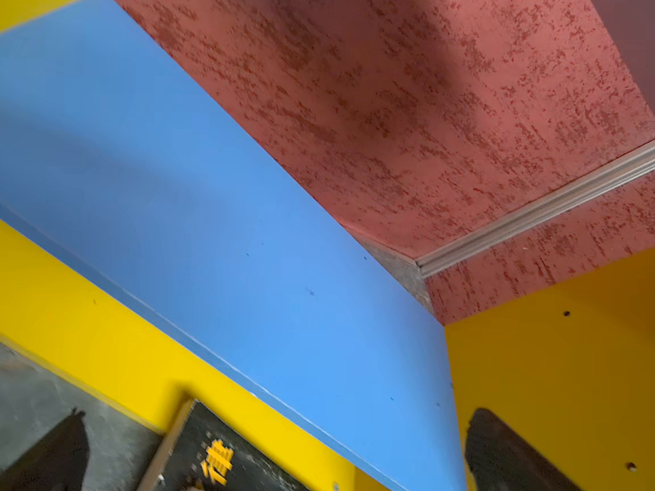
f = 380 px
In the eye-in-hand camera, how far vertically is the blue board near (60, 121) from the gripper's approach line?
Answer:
You need 1.3 inches up.
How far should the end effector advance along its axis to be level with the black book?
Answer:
The black book: 5.4 inches.
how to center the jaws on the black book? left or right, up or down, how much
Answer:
Move 2.3 inches left and 8.7 inches down.
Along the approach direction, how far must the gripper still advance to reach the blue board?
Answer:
I'd say 6.6 inches.
